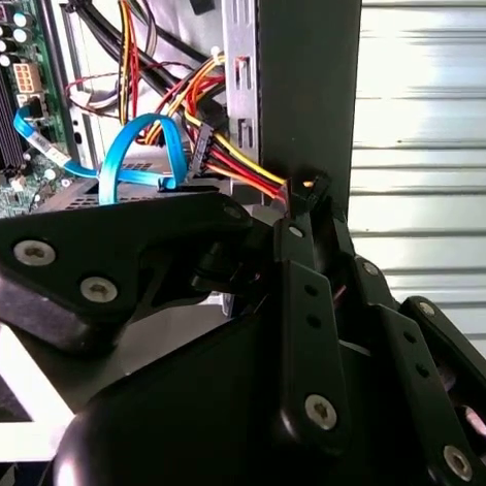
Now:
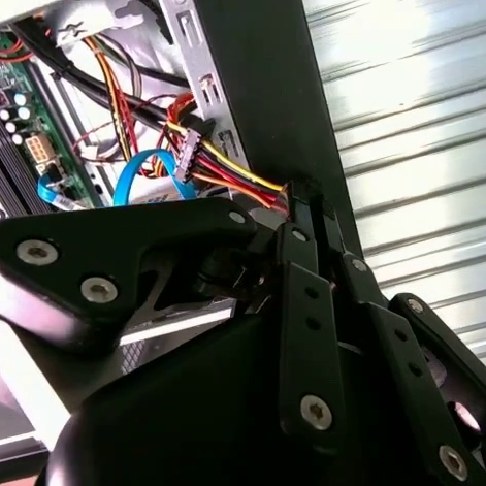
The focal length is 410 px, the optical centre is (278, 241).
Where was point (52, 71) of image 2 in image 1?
[65, 2]
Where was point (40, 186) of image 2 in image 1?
[18, 117]
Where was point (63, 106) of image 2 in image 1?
[64, 41]
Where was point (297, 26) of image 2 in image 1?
[347, 38]
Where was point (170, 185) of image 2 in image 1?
[159, 155]
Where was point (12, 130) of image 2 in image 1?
[2, 49]
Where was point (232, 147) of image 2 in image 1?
[248, 136]
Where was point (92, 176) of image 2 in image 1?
[74, 123]
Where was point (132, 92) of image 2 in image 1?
[145, 49]
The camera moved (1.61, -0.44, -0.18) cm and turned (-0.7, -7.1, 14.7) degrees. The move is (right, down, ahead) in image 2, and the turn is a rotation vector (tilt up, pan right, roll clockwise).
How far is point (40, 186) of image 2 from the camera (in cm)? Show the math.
In image 1: (18, 117)
Lens distortion: small
Without the rotation = (18, 117) rotated by (0.7, 7.1, -14.7) degrees = (62, 180)
Parallax in x = 62 - 40 = 22 px
Pixels from centre = 62 - 278 = -216 px
Depth = (focal length × move right - pixels from centre × move ahead) / parallax = (410 × 1.61 - (-216) × (-0.18)) / 22 = (660.1 - 38.88) / 22 = 621.22 / 22 = 28.2 cm
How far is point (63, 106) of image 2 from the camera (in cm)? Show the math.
In image 1: (64, 41)
Lens distortion: small
Without the rotation = (64, 41) rotated by (0.7, 7.1, -14.7) degrees = (83, 99)
Parallax in x = 83 - 63 = 20 px
Pixels from centre = 83 - 278 = -195 px
Depth = (focal length × move right - pixels from centre × move ahead) / parallax = (410 × 1.61 - (-195) × (-0.18)) / 20 = (660.1 - 35.1) / 20 = 625 / 20 = 31.2 cm
